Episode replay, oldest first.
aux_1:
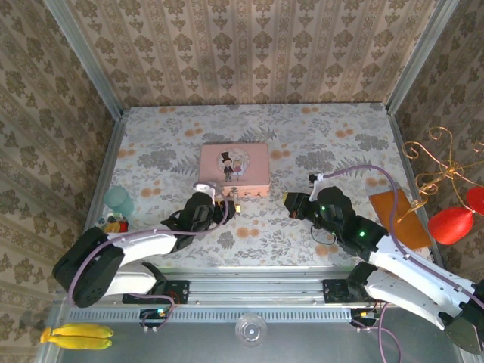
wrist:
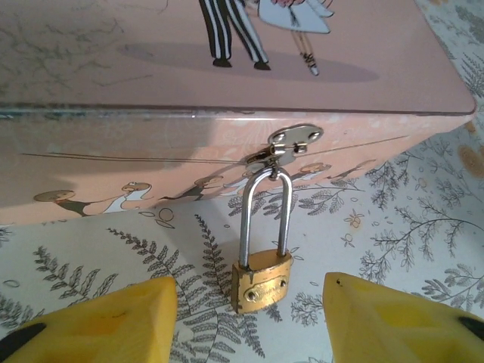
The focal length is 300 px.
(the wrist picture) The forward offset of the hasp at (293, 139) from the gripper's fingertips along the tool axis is 3.5 centimetres.
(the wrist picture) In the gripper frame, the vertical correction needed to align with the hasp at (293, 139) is 3.9 centimetres up.
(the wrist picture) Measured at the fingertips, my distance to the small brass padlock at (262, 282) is 4.6 centimetres.
